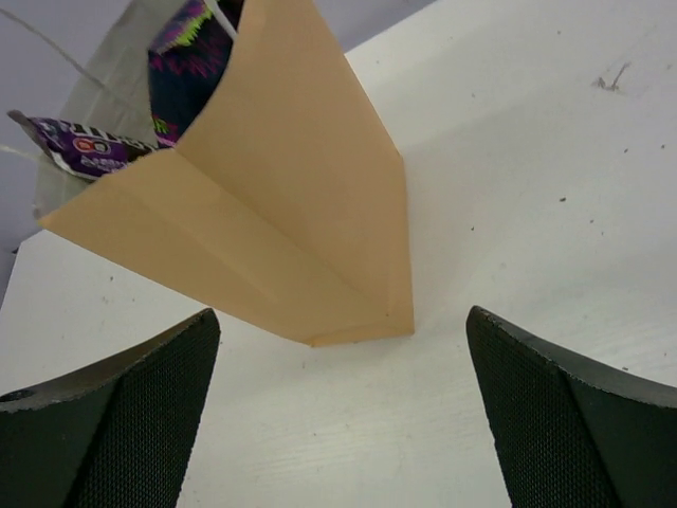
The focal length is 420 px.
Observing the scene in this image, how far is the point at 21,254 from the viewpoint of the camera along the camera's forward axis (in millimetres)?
820

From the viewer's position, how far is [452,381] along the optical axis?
1.147 ft

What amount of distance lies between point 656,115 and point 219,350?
1.619 feet

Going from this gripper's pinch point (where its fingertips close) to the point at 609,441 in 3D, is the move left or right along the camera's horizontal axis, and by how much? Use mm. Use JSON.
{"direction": "right", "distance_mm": 47}

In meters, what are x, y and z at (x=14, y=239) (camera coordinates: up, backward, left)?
(0.043, -0.847, 0.686)

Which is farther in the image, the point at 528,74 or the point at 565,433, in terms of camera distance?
the point at 528,74

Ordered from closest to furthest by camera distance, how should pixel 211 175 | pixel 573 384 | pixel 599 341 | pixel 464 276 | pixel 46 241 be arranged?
pixel 573 384 → pixel 211 175 → pixel 599 341 → pixel 464 276 → pixel 46 241

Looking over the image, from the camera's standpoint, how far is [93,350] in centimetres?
59.1

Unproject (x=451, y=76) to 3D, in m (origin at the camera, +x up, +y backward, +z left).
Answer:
(0.218, -0.491, -0.124)

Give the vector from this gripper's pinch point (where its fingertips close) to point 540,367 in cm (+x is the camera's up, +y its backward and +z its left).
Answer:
(-0.7, 5.4, -4.6)

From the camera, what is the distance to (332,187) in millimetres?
274

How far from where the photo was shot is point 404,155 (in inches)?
18.66

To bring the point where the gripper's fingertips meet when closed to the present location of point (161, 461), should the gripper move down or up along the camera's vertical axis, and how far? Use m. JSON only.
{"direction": "down", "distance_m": 0.033}

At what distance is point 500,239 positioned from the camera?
14.99 inches

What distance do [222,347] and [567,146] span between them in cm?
41.8

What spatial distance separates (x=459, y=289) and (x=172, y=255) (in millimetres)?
247

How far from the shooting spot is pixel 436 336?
0.371 metres

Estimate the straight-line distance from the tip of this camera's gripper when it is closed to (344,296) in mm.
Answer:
155

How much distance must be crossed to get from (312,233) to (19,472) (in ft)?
0.652

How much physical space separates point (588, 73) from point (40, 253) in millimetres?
925

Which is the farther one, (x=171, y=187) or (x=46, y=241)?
(x=46, y=241)

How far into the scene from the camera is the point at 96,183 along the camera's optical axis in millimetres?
192

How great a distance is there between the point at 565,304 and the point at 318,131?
0.237m

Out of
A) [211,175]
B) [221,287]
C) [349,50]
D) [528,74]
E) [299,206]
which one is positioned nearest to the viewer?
[211,175]

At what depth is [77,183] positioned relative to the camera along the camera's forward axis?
260mm

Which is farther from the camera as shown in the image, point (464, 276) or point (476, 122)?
point (476, 122)

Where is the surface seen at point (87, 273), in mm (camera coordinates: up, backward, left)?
(-21, -682, 430)
